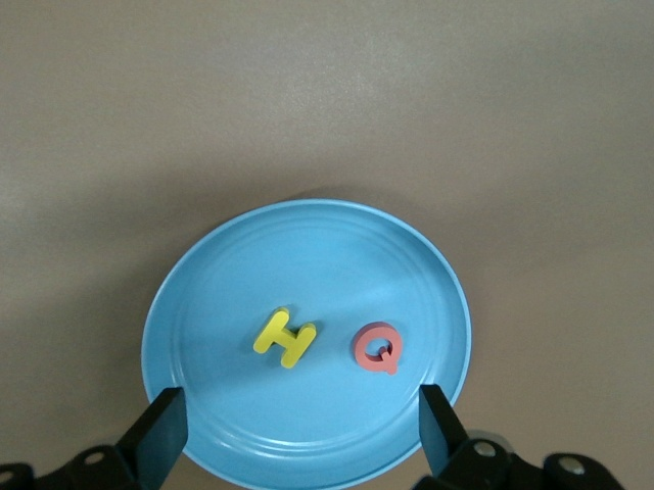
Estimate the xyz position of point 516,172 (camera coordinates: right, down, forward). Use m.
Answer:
(0.118, -0.047, 0.248)

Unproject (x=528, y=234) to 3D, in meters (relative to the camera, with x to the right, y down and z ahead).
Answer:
(0.132, -0.008, 0.260)

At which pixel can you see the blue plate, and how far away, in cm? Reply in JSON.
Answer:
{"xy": [307, 256], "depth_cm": 24.0}

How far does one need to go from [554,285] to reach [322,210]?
0.573ft

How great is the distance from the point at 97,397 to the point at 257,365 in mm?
103

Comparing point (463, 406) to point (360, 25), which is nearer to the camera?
point (360, 25)

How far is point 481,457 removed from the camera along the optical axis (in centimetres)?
10.0

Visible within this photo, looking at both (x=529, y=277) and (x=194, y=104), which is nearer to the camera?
(x=194, y=104)

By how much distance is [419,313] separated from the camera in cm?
25.6

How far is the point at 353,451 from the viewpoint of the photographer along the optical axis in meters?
0.271

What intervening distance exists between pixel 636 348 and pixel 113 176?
14.91 inches

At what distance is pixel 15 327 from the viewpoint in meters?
0.232

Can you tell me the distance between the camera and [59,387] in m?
0.245

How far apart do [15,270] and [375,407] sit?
23.8 cm

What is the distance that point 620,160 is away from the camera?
0.255 metres

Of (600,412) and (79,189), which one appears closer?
(79,189)

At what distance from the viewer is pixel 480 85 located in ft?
0.758

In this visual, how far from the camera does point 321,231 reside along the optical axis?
0.768 feet
